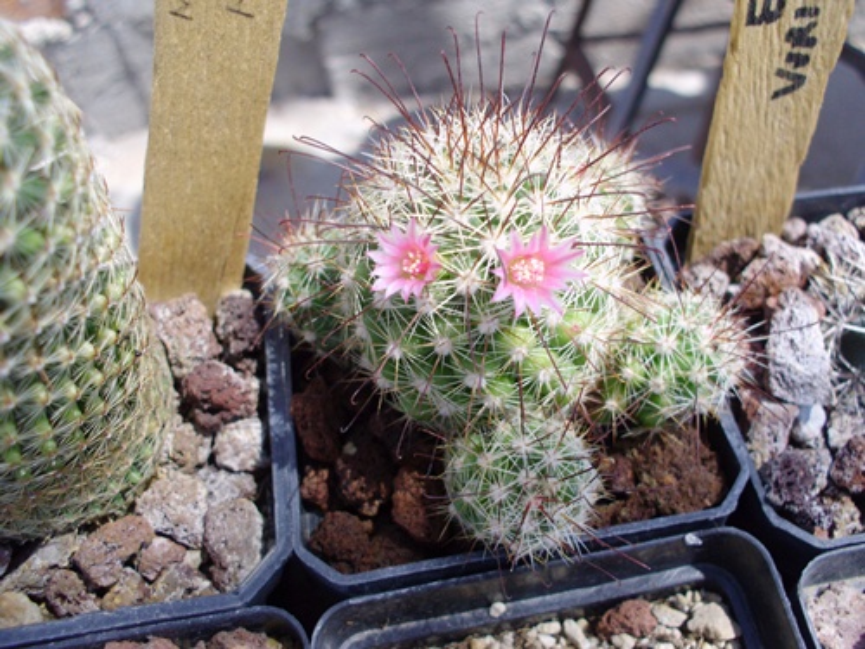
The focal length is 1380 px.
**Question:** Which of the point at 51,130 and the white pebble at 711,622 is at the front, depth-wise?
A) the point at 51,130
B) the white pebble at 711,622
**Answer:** A)

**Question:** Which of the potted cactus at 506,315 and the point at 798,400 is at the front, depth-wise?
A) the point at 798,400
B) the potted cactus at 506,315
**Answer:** B)

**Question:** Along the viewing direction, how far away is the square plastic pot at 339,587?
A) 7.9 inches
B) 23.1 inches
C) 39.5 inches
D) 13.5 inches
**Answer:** A)

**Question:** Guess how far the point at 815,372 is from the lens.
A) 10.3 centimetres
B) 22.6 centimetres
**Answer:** B)

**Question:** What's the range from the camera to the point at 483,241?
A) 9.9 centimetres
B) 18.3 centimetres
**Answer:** B)

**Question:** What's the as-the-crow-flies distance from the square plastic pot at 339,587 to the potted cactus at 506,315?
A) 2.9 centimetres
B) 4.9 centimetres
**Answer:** B)

